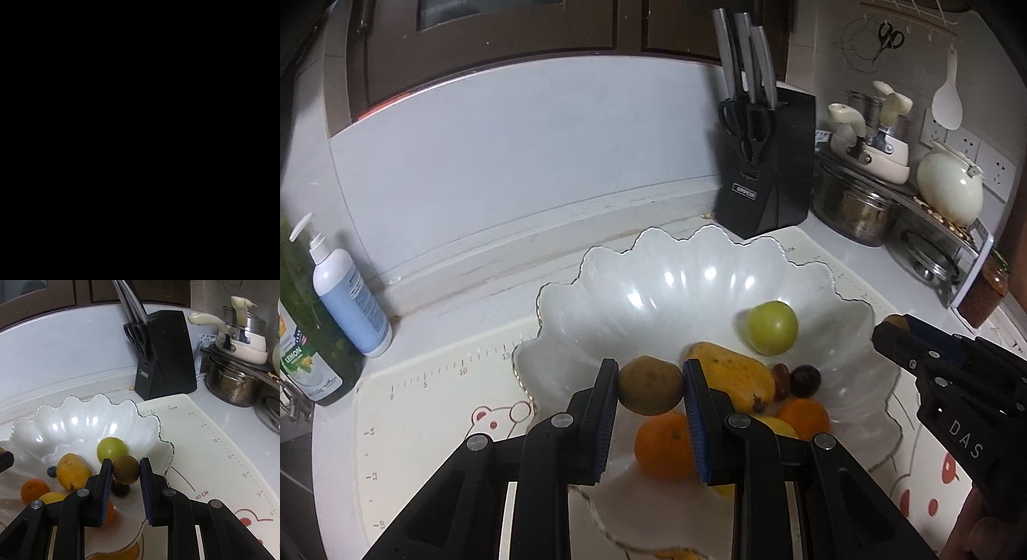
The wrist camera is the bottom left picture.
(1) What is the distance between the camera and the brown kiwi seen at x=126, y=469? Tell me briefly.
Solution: Estimated at 11.0 centimetres.
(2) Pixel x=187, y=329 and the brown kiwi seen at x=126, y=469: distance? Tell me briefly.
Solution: Straight line: 34.3 centimetres.
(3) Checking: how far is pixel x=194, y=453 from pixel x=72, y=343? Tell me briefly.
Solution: Around 37.7 centimetres, point to point.
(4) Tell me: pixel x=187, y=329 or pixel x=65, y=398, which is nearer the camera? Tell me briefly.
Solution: Pixel x=187, y=329, it seems.
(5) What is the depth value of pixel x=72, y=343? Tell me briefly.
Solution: Roughly 33.4 centimetres from the viewpoint.
